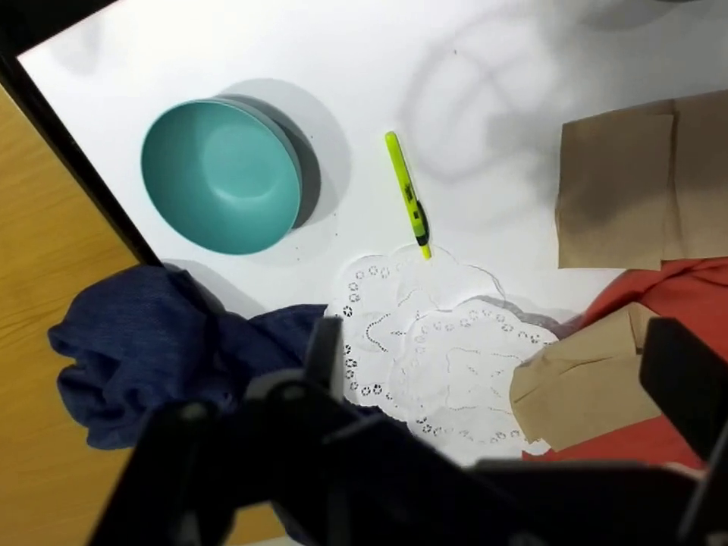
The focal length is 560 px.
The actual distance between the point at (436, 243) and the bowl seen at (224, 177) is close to 25.9 cm.
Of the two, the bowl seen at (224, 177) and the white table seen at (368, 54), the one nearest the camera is the white table.
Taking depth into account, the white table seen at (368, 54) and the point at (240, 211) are 22.9 cm apart.
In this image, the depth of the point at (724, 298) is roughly 60.0 cm.
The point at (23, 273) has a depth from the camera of 73.0 cm.
